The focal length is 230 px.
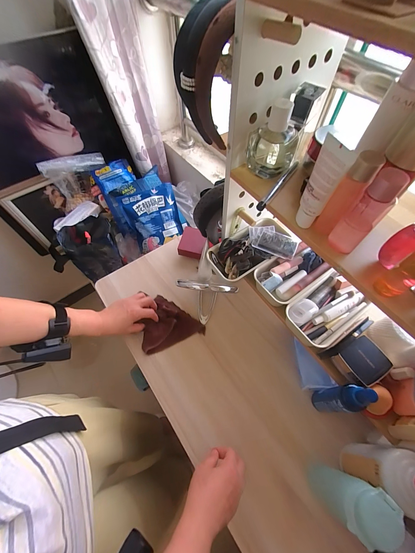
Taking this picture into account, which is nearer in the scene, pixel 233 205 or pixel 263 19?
pixel 263 19

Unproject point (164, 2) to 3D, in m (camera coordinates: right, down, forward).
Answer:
(-0.129, -0.820, 0.697)

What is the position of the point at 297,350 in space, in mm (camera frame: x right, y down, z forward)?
(203, 167, 527)

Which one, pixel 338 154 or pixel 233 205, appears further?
pixel 233 205

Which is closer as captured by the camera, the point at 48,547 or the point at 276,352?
the point at 48,547

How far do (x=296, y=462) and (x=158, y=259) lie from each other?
0.562 meters

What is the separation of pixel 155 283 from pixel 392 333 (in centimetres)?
54.3

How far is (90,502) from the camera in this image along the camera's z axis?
13.35 inches

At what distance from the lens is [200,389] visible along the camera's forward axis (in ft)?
1.725

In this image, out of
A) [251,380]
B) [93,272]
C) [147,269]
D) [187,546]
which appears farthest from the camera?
[93,272]

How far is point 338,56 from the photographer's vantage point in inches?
14.02

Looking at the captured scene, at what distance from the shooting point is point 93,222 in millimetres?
726

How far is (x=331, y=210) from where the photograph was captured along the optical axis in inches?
11.50

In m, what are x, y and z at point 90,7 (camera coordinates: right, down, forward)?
(-0.287, -0.662, 0.574)

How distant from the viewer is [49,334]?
41.2 centimetres

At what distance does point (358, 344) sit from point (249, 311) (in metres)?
0.240

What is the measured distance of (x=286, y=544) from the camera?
0.397 m

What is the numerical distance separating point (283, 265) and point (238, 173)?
220mm

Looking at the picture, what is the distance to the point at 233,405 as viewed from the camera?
507 mm

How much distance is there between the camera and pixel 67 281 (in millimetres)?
1293

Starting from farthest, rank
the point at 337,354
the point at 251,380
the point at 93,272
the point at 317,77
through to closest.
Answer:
the point at 93,272 > the point at 251,380 > the point at 337,354 > the point at 317,77

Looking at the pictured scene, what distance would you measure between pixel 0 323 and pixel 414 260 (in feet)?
1.781

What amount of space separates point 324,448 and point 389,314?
13.63 inches
